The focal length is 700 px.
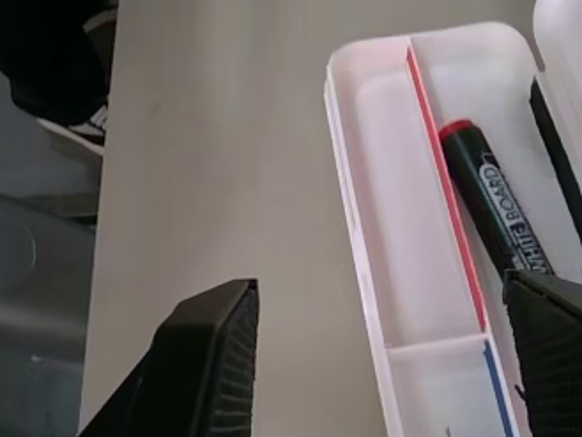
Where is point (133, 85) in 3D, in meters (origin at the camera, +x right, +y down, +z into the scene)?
(-0.069, -0.059, 0.316)

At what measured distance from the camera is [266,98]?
30.5 cm

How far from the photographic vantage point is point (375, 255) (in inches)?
10.30

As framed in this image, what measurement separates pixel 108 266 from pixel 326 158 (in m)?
0.097

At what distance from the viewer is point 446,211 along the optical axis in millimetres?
267

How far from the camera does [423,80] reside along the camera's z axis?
0.295m

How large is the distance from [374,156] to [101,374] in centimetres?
13.3

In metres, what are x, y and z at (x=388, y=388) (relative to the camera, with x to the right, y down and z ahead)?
(0.034, 0.059, 0.239)

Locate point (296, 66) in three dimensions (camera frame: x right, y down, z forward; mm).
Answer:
(3, -67, 311)

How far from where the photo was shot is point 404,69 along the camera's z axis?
0.296 metres

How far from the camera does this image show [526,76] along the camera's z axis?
28.6cm

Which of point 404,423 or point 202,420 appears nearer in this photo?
point 202,420

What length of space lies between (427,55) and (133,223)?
14.0 centimetres

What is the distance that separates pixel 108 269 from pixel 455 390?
0.139m

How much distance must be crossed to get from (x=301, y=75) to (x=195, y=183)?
0.068 m

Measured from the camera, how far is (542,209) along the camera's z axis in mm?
264

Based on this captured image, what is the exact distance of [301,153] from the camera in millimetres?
291

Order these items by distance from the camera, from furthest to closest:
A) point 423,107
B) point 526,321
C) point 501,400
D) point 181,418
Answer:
point 423,107
point 501,400
point 526,321
point 181,418

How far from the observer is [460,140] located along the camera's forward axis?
10.33 inches

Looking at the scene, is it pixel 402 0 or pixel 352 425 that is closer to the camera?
pixel 352 425

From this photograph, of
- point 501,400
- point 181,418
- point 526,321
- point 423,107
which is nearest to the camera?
point 181,418

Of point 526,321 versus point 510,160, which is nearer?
point 526,321

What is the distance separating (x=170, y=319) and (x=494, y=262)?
18.8 centimetres
